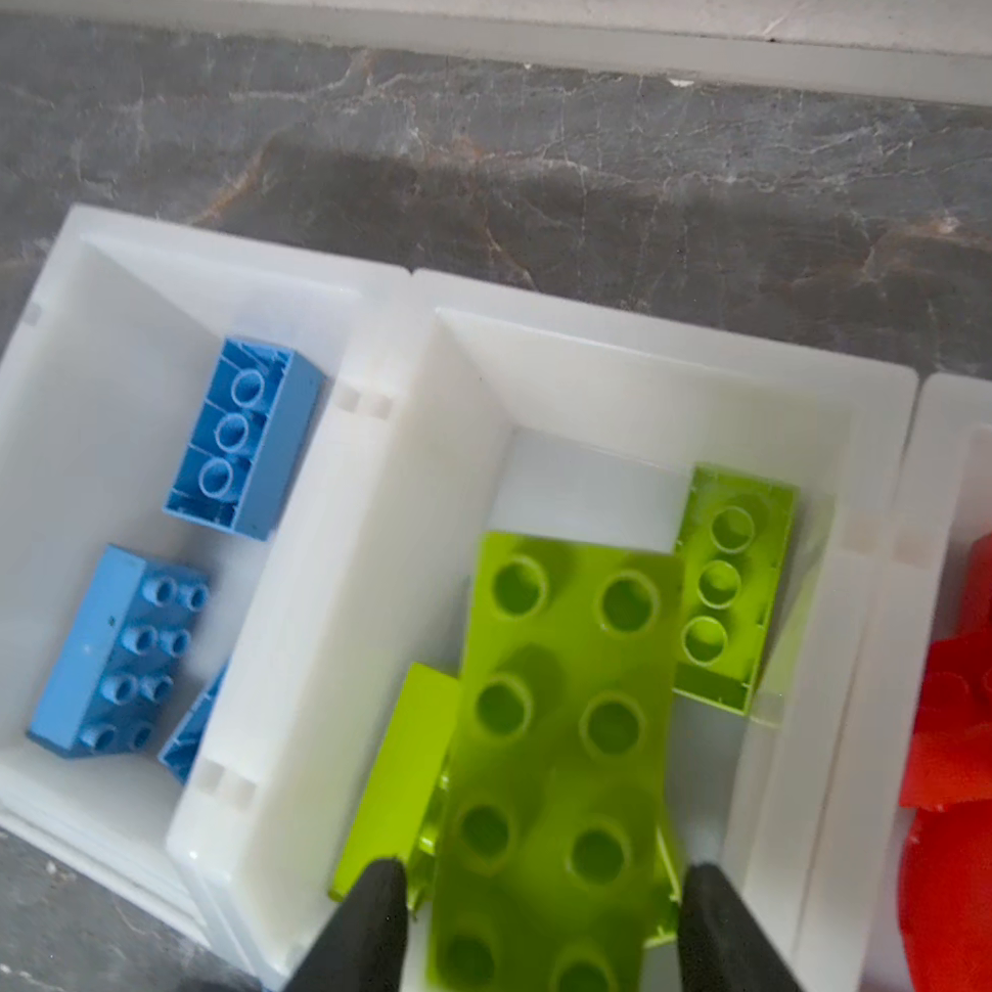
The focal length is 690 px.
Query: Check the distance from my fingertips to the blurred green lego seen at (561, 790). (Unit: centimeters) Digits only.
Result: 1.4
